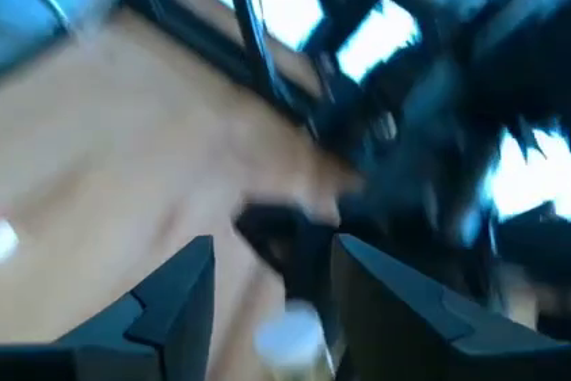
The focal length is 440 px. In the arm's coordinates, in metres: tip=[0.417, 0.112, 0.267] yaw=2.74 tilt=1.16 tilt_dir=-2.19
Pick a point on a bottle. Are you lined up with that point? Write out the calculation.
Bottle: pixel (292, 355)
Spot straight below the gripper: below the image
Offset right in the image ≈ 0.039 m
Offset up in the image ≈ 0.000 m
Image right, in the arm's axes = (cos(yaw), sin(yaw)) = (cos(2.74), sin(2.74)) = (-0.920, 0.391)
Image up, in the arm's axes = (-sin(yaw), cos(yaw)) = (-0.391, -0.920)
Move = offset right * image right + offset up * image up = 0.039 * (-0.920, 0.391) + 0.000 * (-0.391, -0.920) = (-0.036, 0.015) m
Target = tip + move = (0.417, 0.112) + (-0.036, 0.015) = (0.381, 0.127) m
Distance to move = sqrt((-0.036)^2 + 0.015^2) = 0.039 m
Lined up (within 0.02 m)? 0.039 >= 0.02, so no
